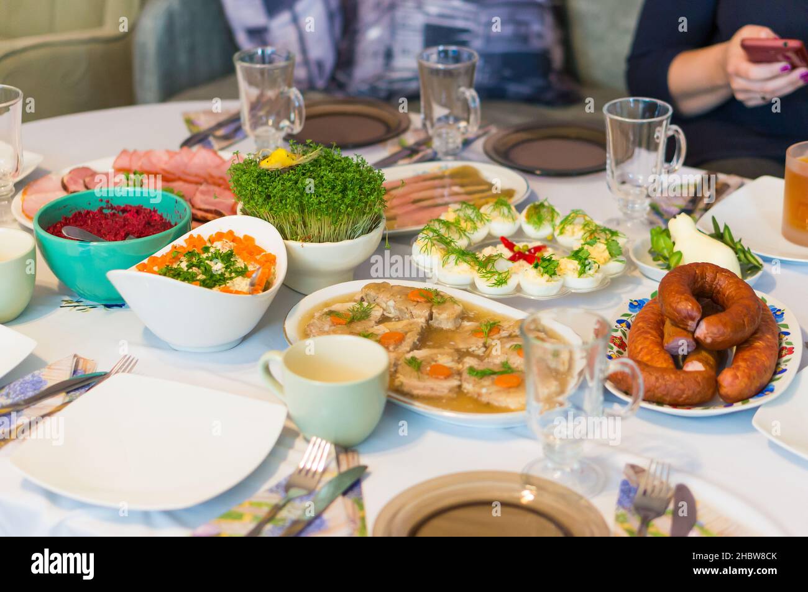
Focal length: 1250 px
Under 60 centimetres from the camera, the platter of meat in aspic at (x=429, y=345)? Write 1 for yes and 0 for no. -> 0
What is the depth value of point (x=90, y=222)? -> 134.8 centimetres
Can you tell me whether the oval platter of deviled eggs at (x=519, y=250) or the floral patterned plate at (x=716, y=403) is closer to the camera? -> The floral patterned plate
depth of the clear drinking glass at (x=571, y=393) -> 104.5 centimetres
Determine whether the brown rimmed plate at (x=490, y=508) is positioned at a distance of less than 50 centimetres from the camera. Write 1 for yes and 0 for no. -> 0
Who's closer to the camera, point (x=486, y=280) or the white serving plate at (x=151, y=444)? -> The white serving plate at (x=151, y=444)
